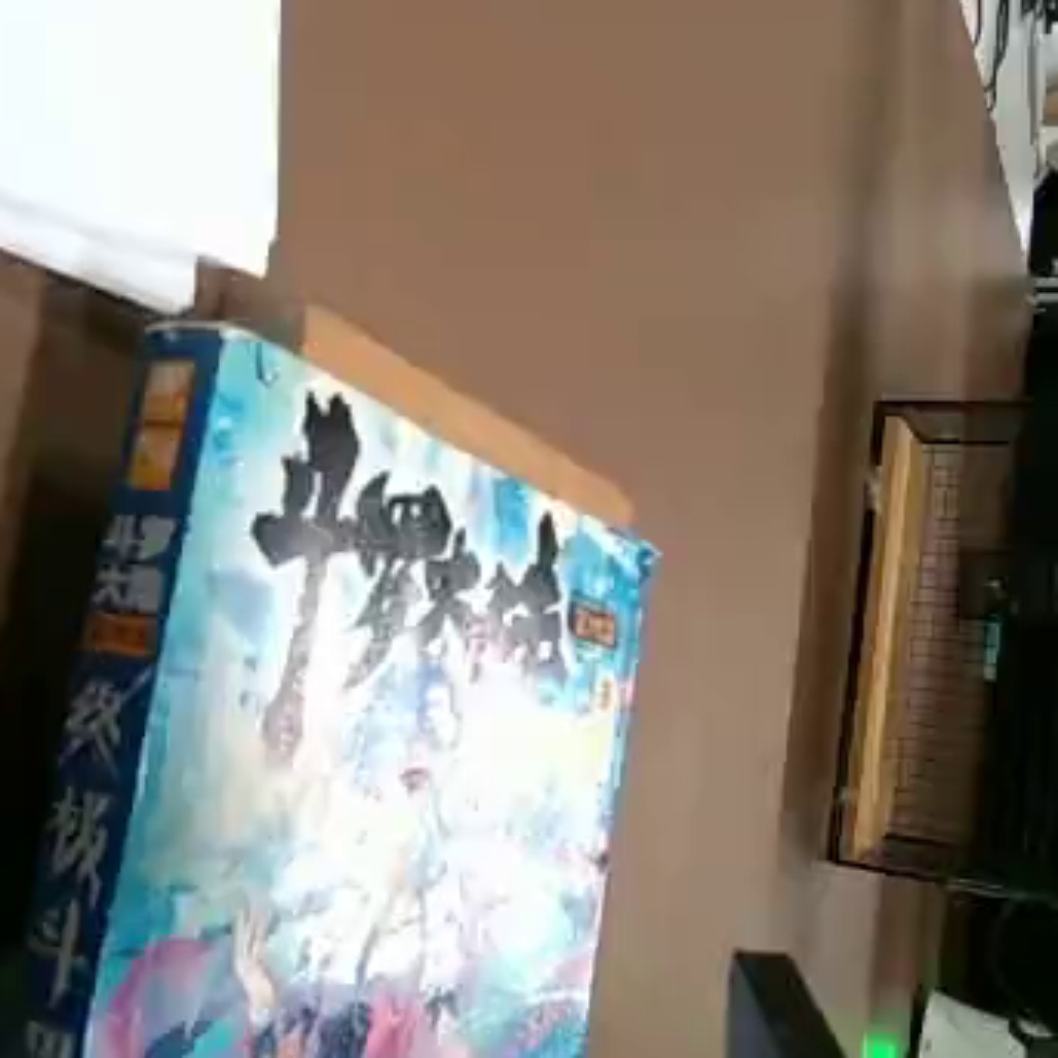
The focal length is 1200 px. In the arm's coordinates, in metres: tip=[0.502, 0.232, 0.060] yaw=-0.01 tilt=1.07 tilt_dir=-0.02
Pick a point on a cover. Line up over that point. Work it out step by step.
Cover: pixel (384, 843)
Spot straight below the gripper: (241, 931)
Error right in the image ≈ 0.034 m
Error up in the image ≈ 0.002 m
Image right, in the arm's axes = (cos(yaw), sin(yaw)) = (cos(-0.01), sin(-0.01)) = (1.000, -0.010)
Image up, in the arm's axes = (-sin(yaw), cos(yaw)) = (0.010, 1.000)
Move = error right · image right + error up · image up = 0.034 · (1.000, -0.010) + 0.002 · (0.010, 1.000) = (0.034, 0.002) m
Target = tip + move = (0.502, 0.232) + (0.034, 0.002) = (0.536, 0.234) m
Length of the move = √(0.034² + 0.002²) = 0.034 m
Already lined up (within 0.02 m)? 0.034 ≥ 0.02, so no
